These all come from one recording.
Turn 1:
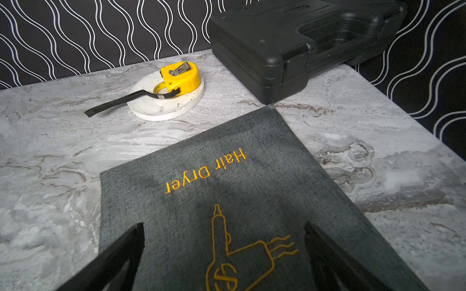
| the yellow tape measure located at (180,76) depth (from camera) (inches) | 10 |
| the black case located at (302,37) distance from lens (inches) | 8 |
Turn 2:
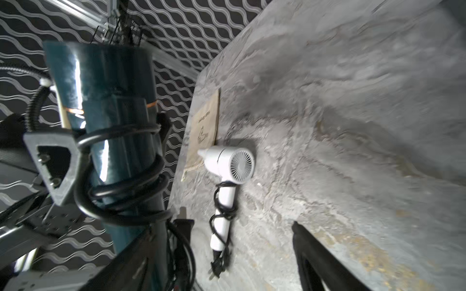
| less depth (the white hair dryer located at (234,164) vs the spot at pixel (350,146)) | spot at pixel (350,146) |
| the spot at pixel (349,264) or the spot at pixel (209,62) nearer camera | spot at pixel (349,264) |
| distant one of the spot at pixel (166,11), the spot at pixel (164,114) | spot at pixel (166,11) |
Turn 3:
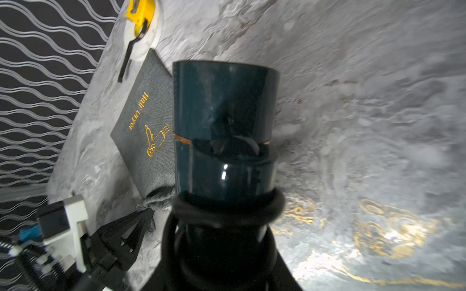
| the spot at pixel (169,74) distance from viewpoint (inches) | 12 |
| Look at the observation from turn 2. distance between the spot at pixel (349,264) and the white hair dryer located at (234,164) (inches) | 8 |
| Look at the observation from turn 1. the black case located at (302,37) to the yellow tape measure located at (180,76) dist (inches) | 7 |
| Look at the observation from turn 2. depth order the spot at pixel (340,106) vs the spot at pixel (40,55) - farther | spot at pixel (40,55) |
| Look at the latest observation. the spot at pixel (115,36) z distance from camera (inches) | 16 |
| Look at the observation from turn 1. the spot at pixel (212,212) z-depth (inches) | 6 |
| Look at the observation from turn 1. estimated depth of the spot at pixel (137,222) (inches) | 6 |
